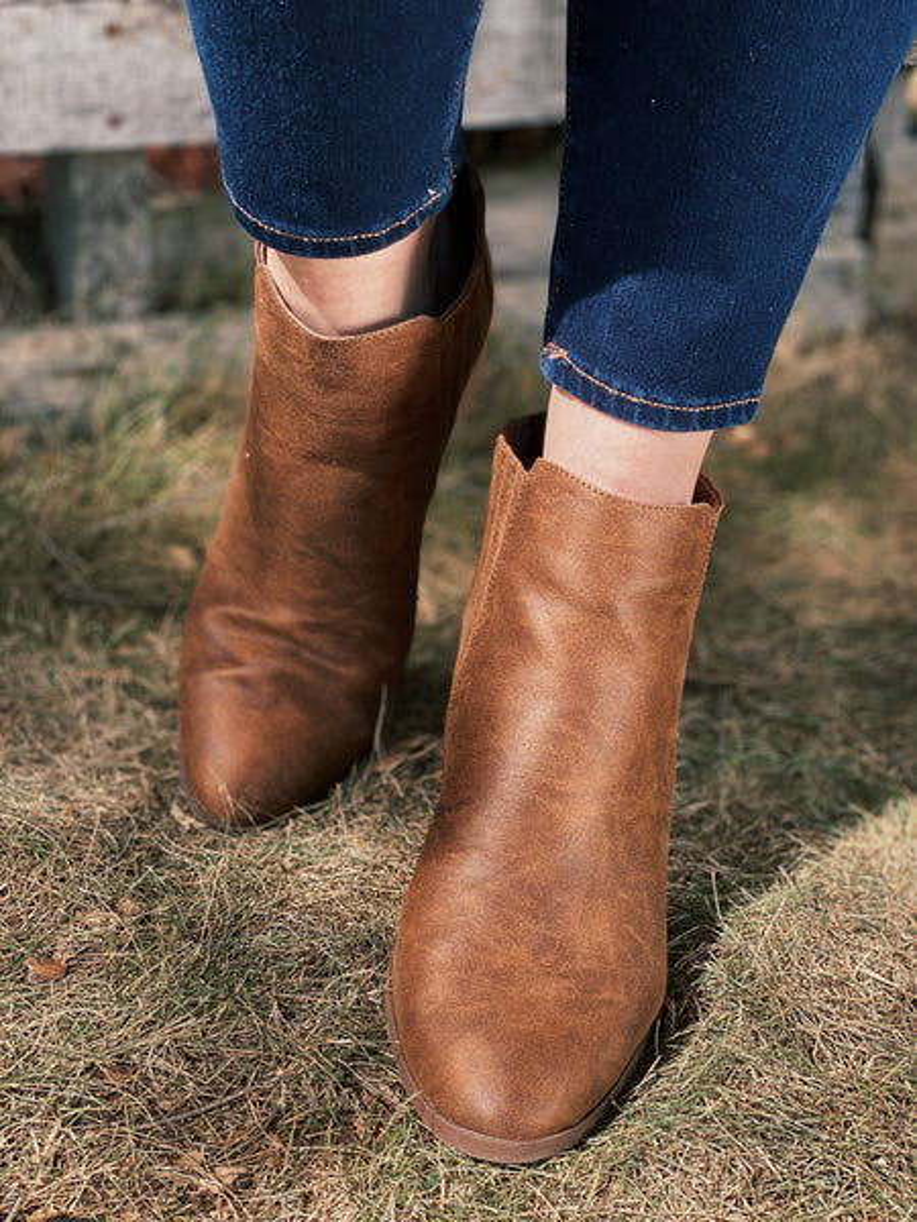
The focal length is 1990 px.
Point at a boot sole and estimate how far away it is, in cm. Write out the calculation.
Location: (500, 1143)
Edge pixels: (408, 1094), (591, 1129)
Apparent size = √((591 - 408)² + (1129 - 1094)²) = 186 px
True size ≈ 7.2 cm
Depth = focal length · true size / apparent size = 1990 · 7.2 / 186 = 77.0 cm
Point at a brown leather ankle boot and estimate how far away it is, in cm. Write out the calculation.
Location: (547, 815)
Edge pixels: (498, 1157), (596, 491)
Apparent size = √((596 - 498)² + (1157 - 491)²) = 673 px
True size ≈ 27.1 cm
Depth = focal length · true size / apparent size = 1990 · 27.1 / 673 = 80.1 cm
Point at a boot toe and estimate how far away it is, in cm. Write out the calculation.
Location: (506, 1076)
Edge pixels: (396, 1056), (616, 1094)
Apparent size = √((616 - 396)² + (1094 - 1056)²) = 223 px
True size ≈ 8.6 cm
Depth = focal length · true size / apparent size = 1990 · 8.6 / 223 = 76.7 cm
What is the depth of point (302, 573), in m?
0.92
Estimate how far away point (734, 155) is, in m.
0.72
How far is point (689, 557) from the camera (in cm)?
80.1
